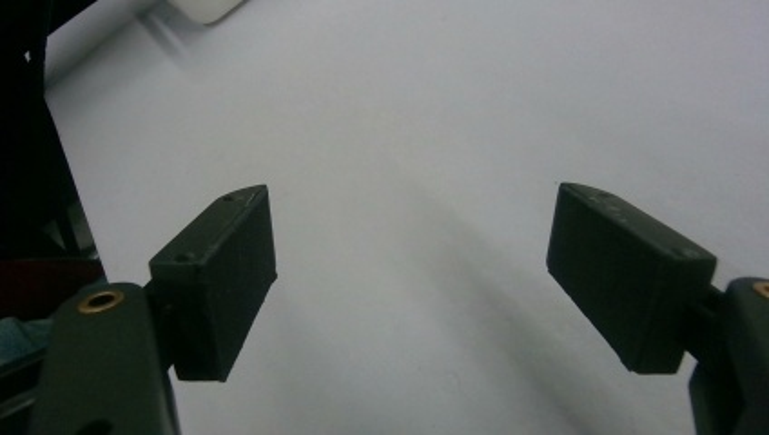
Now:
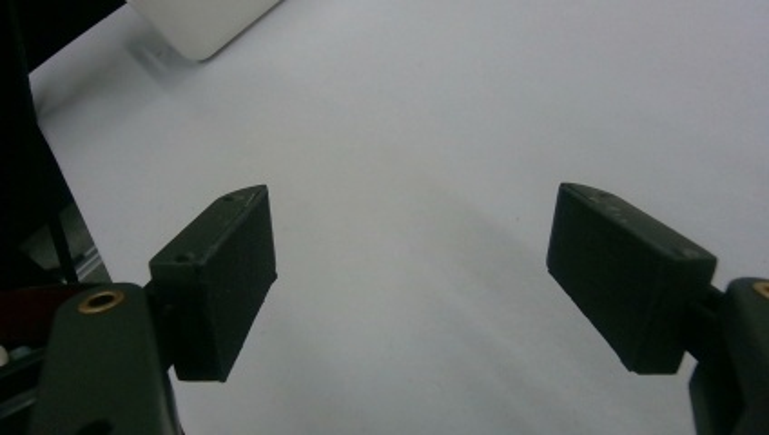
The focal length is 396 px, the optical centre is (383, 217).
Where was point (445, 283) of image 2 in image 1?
[463, 259]
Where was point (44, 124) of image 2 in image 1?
[50, 96]
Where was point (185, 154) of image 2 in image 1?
[185, 119]
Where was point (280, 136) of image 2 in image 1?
[285, 98]
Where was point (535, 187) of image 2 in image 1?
[576, 150]
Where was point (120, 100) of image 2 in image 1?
[125, 66]
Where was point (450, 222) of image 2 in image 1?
[472, 189]
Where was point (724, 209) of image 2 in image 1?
out of view
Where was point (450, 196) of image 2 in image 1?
[473, 160]
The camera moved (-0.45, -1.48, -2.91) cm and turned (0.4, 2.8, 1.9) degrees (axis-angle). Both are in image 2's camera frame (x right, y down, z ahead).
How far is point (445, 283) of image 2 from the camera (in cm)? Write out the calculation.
In image 1: (463, 259)
Lens distortion: small
Corrected for the turn = (463, 259) rotated by (-0.4, -2.8, -1.9) degrees = (444, 259)
Shift in y = 259 - 283 = -24 px
Pixels from centre = 259 - 217 = 42 px
Depth = (focal length * move down - pixels from centre * move ahead) / shift = (396 * (-1.48) - 42 * (-2.91)) / (-24) = (-586.08 - (-122.22)) / (-24) = -463.86 / (-24) = 19.3 cm
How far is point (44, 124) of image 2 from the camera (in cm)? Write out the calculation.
In image 1: (50, 96)
Lens distortion: small
Corrected for the turn = (50, 96) rotated by (-0.4, -2.8, -1.9) degrees = (12, 106)
Shift in x = 12 - 44 = -32 px
Pixels from centre = 12 - 383 = -371 px
Depth = (focal length * move right - pixels from centre * move ahead) / shift = (396 * (-0.45) - (-371) * (-2.91)) / (-32) = (-178.2 - 1079.61) / (-32) = -1257.81 / (-32) = 39.3 cm
